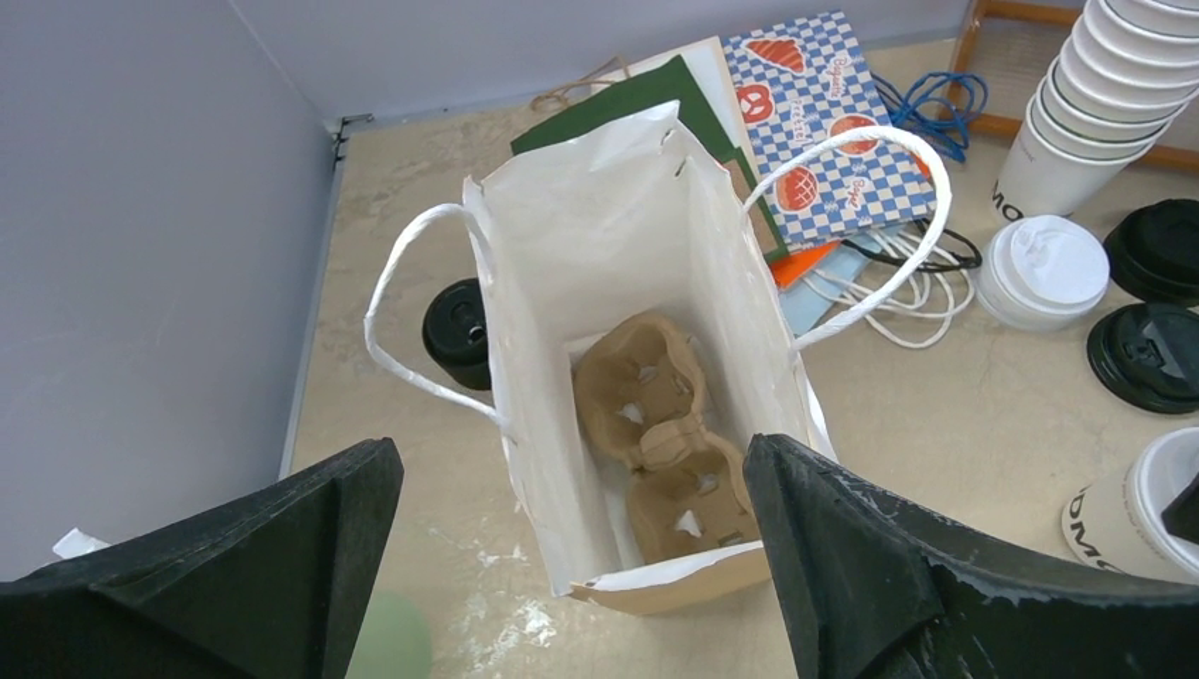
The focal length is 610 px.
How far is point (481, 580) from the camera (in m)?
0.486
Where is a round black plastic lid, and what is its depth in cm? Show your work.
Pixel: (455, 321)
Edges: (450, 286), (457, 380)
Apparent size = sqrt((457 - 450)^2 + (380 - 286)^2) = 94 px
Real size ≈ 8.2 cm
Depth = focal length * real size / apparent size = 610 * 8.2 / 94 = 53.2 cm
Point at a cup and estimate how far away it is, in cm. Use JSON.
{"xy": [1117, 538], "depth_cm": 37.8}
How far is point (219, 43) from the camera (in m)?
0.584
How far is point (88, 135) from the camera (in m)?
0.436
